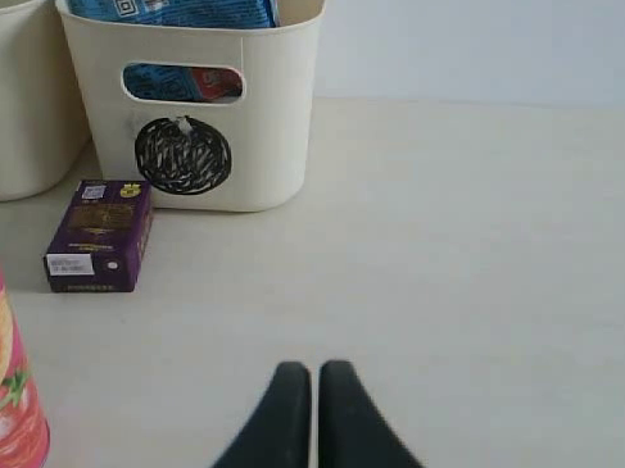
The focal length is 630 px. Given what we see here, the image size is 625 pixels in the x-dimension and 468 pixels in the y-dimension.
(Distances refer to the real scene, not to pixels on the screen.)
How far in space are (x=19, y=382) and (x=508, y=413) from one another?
0.768ft

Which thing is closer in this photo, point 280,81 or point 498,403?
point 498,403

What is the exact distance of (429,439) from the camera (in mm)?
315

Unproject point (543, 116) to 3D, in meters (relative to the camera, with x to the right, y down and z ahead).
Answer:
(0.232, -0.119, 0.635)

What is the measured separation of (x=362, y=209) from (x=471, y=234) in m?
0.08

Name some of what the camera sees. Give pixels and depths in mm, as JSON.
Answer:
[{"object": "circle bin", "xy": [289, 109], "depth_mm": 434}, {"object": "dark purple carton", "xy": [102, 236], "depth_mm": 399}]

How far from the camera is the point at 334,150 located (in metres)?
0.56

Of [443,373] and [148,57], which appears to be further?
[148,57]

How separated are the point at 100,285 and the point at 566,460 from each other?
282 mm

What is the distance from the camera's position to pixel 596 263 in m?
0.44

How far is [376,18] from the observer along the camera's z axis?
613 mm

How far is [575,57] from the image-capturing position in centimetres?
62.4

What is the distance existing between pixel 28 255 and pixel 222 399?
0.19 metres

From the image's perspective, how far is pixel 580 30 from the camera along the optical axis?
0.61 metres

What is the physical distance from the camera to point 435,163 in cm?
54.7

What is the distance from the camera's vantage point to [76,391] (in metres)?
0.34

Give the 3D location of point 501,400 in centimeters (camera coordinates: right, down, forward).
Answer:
(10.1, 8.9, 33.7)
